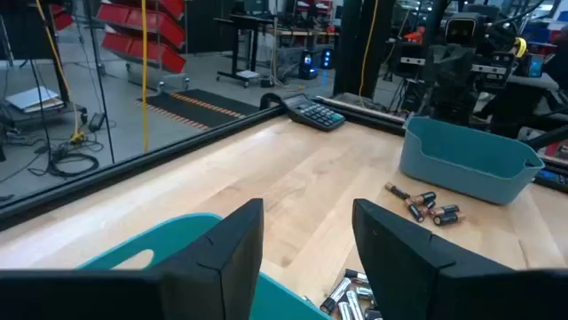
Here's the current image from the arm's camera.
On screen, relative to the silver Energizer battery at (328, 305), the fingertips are higher.
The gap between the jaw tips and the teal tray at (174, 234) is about 14.4 centimetres.
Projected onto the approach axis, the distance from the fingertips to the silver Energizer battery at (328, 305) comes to 9.6 centimetres.
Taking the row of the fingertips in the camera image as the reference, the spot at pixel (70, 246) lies below it.
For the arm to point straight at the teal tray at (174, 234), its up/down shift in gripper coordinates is 6.7 centimetres down.
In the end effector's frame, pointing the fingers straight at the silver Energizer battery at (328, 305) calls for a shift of 2.6 centimetres to the right and 14.6 centimetres down.
